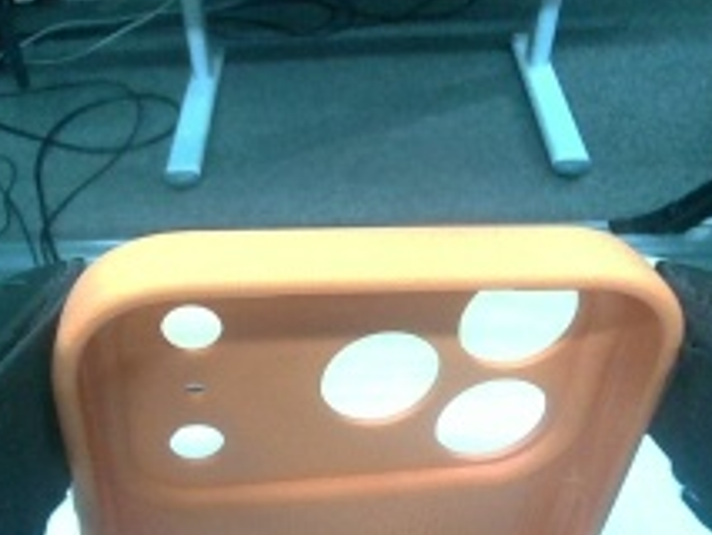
1. distance the orange phone case at (369, 453) and the spot at (145, 332)
about 33 mm
2. Which one's nearer, the spot at (409, 222) or the spot at (145, 332)?
the spot at (145, 332)
3. What depth would a depth sensor at the camera report for the orange phone case at (369, 453)?
about 94 mm
4. I'm wondering how far the spot at (409, 222) is from the spot at (1, 329).
about 1283 mm
5. How far is the spot at (309, 309) from me, looking through this camera?
about 83 mm
